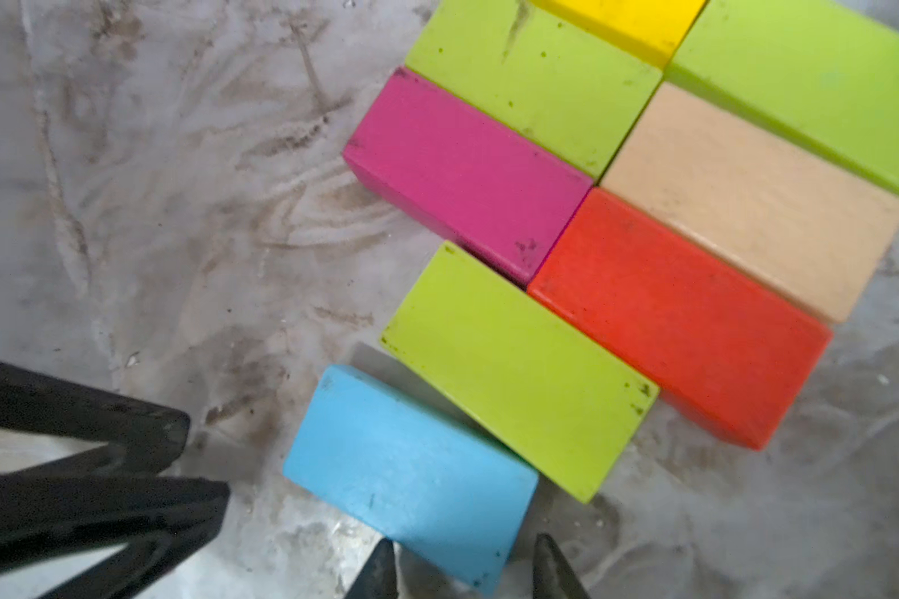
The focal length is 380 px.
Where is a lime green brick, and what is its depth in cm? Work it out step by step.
Pixel: (551, 393)
Edges: (407, 295), (624, 447)
Size in pixels = sqrt((624 - 407)^2 + (447 - 295)^2) = 265 px
Real size ≈ 6.0 cm
Depth = focal length * real size / size in pixels = 380 * 6.0 / 265 = 8.6 cm
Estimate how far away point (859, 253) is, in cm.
8.2
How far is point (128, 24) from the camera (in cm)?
13.4
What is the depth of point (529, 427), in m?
0.087
